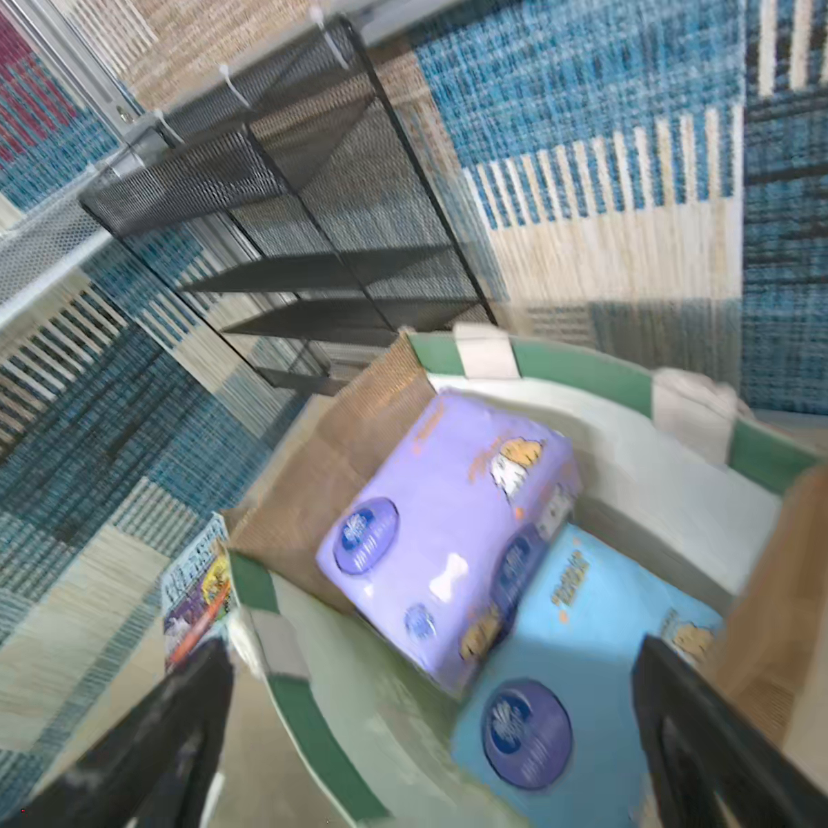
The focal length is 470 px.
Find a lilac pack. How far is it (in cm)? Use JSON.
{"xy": [433, 550], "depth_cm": 25.0}
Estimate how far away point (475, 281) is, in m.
0.48
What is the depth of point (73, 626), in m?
0.61
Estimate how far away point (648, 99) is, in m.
0.31
